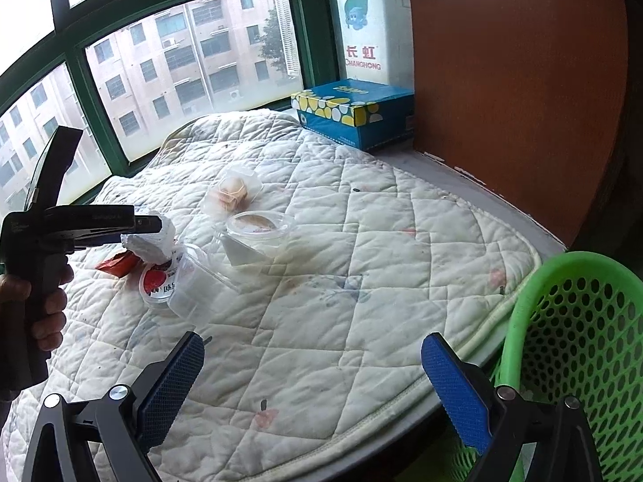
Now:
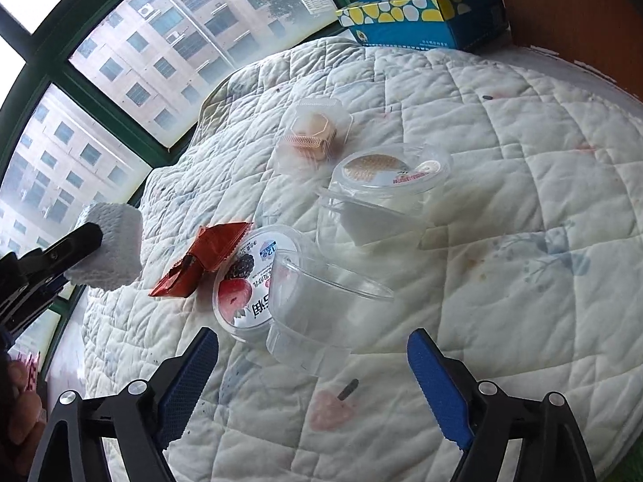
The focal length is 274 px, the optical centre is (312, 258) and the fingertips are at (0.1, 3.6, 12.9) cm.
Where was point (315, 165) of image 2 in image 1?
[226, 213]
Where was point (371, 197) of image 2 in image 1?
[240, 237]
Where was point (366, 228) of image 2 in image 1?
[235, 255]
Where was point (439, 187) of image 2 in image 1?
[288, 242]
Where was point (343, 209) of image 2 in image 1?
[224, 241]
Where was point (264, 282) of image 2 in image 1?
[174, 275]
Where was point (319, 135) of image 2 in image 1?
[234, 194]
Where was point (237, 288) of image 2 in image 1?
[157, 276]
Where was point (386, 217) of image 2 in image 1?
[246, 251]
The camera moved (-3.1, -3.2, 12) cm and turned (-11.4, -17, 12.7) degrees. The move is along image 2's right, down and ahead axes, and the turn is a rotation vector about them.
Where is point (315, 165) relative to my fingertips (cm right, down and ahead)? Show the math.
In image 1: (226, 213)
Lens distortion: too large to triangulate
Estimated depth ≈ 24.3 cm
Right of the camera ≈ 0.3 cm
Down from the camera ≈ -8.6 cm
From the fingertips = (right, down, depth) − fingertips = (0.3, -8.6, 24.3) − (0.1, 3.6, 12.9) = (0.2, -12.2, 11.4) cm
Between the fingers? no
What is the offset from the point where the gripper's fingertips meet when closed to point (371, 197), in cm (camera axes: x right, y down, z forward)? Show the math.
In image 1: (240, 237)
Lens distortion: too large to triangulate
Estimated depth ≈ 13.2 cm
Right of the camera = (x − centre x) × depth ÷ focal length = (371 − 312) × 13.2 ÷ 274 = 2.8 cm
Down from the camera = (y − centre y) × depth ÷ focal length = (197 − 258) × 13.2 ÷ 274 = -2.9 cm
From the fingertips = (right, down, depth) − fingertips = (2.8, -2.9, 13.2) − (0.1, 3.6, 12.9) = (2.7, -6.5, 0.3) cm
Between the fingers? no
